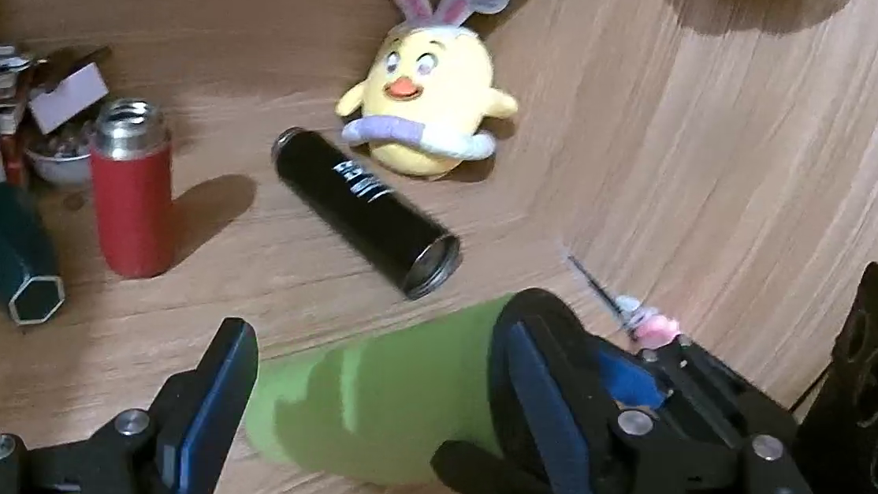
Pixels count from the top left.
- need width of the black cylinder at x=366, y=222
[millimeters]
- Close to 60mm.
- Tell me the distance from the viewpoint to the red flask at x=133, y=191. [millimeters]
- Looks like 298mm.
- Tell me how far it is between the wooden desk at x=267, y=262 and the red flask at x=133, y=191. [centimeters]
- 13.7cm or so.
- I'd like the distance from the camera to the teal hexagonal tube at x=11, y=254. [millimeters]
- Looks like 249mm.
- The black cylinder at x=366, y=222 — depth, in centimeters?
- Close to 39.8cm.
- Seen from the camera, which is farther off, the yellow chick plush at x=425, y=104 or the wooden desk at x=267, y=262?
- The yellow chick plush is the more distant one.
